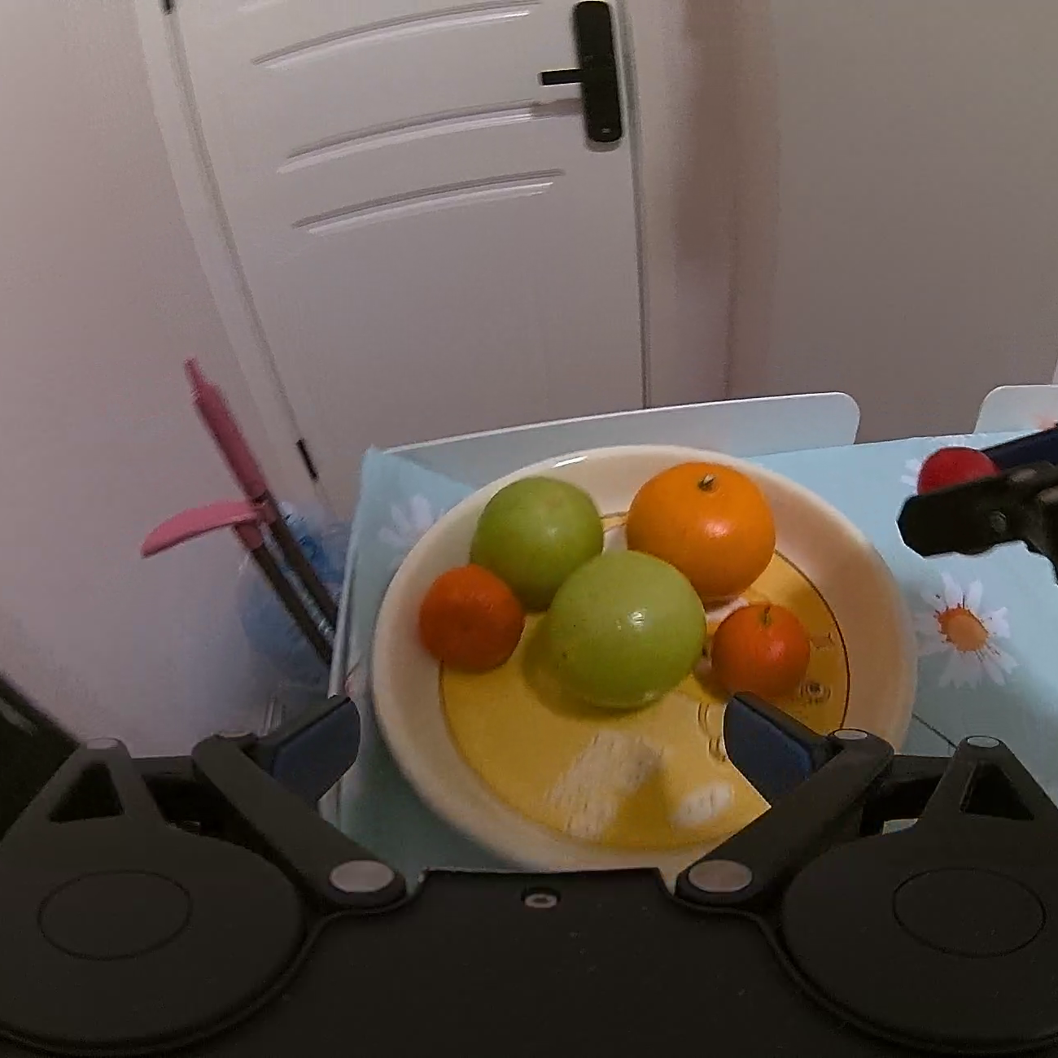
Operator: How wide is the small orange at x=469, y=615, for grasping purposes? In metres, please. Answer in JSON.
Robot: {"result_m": 0.039}
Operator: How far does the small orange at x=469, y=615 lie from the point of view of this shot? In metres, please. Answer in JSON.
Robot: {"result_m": 0.225}
